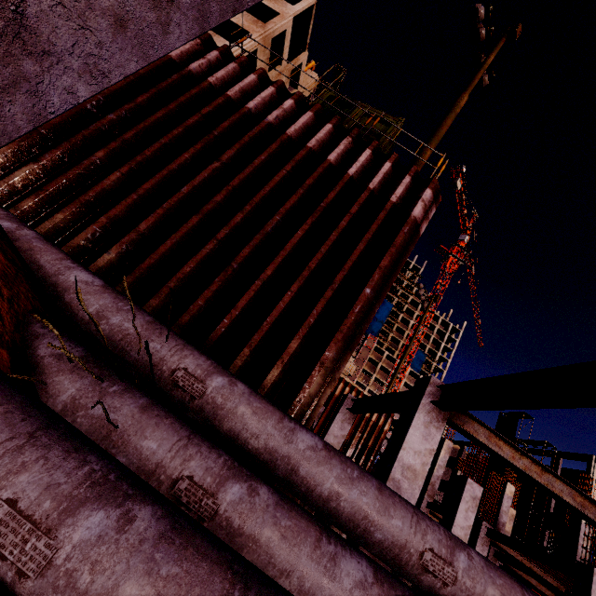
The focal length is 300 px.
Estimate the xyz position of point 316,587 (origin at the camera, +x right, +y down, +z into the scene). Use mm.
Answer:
(146, 2320, 2391)

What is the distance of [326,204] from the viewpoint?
5527 mm

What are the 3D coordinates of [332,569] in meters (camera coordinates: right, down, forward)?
(0.29, 2.26, 2.48)

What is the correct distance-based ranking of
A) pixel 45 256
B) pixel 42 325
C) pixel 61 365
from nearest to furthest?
pixel 61 365
pixel 42 325
pixel 45 256

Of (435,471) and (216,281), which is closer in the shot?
(216,281)

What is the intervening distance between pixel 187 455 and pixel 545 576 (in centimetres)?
2146

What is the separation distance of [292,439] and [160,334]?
1936 mm

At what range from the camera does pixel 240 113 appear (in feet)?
19.6

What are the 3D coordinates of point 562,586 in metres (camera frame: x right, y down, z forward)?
(12.73, 13.85, 14.32)

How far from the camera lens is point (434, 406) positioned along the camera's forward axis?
5.89 meters

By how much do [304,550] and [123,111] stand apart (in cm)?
704

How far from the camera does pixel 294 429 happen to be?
341cm

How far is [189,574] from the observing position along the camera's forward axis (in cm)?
157

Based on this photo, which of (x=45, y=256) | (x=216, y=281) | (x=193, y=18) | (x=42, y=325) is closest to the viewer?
(x=193, y=18)

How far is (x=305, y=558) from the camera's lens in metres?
2.46

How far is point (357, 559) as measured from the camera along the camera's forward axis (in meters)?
2.64

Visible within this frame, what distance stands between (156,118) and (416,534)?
24.3 feet

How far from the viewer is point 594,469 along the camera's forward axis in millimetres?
31266

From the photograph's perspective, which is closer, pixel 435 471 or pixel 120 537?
pixel 120 537

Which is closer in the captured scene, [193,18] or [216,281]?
[193,18]

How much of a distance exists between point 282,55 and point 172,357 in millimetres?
31941

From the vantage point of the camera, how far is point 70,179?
4770mm

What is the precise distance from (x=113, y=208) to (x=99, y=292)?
6.17ft
